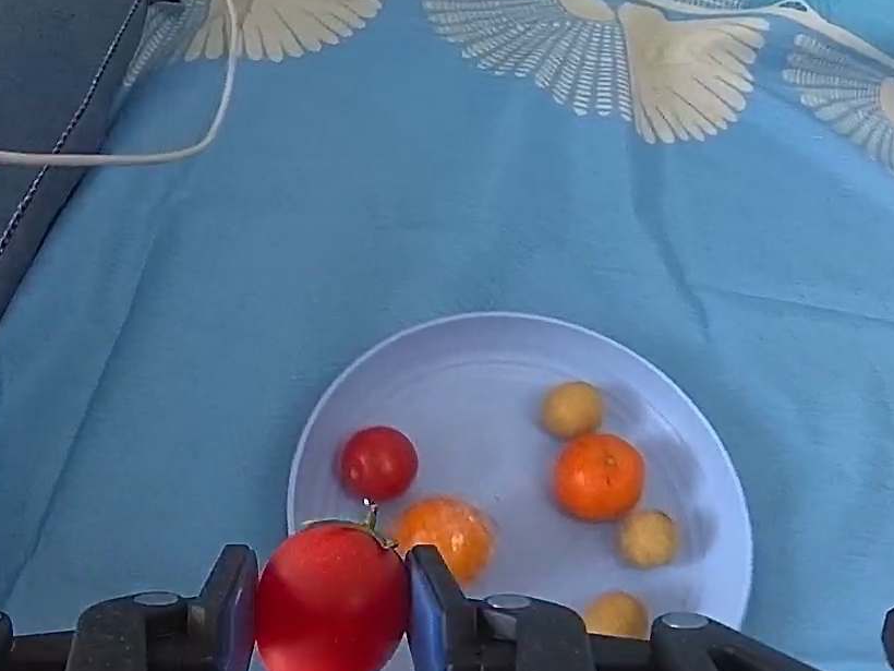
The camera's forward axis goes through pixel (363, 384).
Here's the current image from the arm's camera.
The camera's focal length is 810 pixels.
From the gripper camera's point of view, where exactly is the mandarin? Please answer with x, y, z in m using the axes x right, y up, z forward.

(0.106, -0.043, 0.315)

